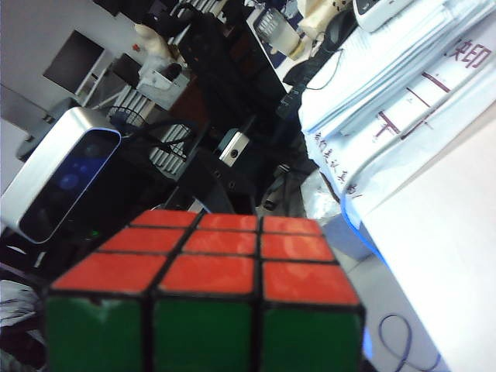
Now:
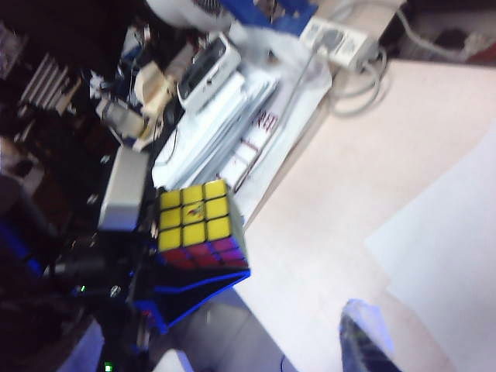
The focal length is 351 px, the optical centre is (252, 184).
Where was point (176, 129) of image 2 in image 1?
[341, 49]
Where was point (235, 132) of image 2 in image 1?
[419, 63]
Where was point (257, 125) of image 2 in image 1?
[453, 58]
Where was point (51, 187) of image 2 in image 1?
[193, 94]
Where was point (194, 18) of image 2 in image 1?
out of view
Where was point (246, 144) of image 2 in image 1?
[430, 80]
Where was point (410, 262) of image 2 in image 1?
out of view
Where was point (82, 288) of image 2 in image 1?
moved
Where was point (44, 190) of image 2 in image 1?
[187, 95]
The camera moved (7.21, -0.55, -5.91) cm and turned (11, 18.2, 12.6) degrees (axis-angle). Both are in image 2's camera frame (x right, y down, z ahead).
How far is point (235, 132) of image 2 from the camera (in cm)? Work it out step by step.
Same point in image 1: (419, 63)
Lens distortion: small
With the camera's turn undone = (419, 63) rotated by (-11, -18.2, -12.6) degrees = (274, 123)
Disparity in x = 274 - 235 = 39 px
Pixels from centre = 274 - 252 = 22 px
Depth = (focal length · move right - pixels from centre · move ahead) / disparity = (351 · 7.21 - 22 · (-5.91)) / 39 = (2530.71 - (-130.02)) / 39 = 2660.73 / 39 = 68.2 cm
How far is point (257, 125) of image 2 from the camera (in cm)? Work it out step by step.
Same point in image 1: (453, 58)
Lens distortion: small
With the camera's turn undone = (453, 58) rotated by (-11, -18.2, -12.6) degrees = (299, 116)
Disparity in x = 299 - 257 = 42 px
Pixels from centre = 299 - 252 = 47 px
Depth = (focal length · move right - pixels from centre · move ahead) / disparity = (351 · 7.21 - 47 · (-5.91)) / 42 = (2530.71 - (-277.77)) / 42 = 2808.48 / 42 = 66.9 cm
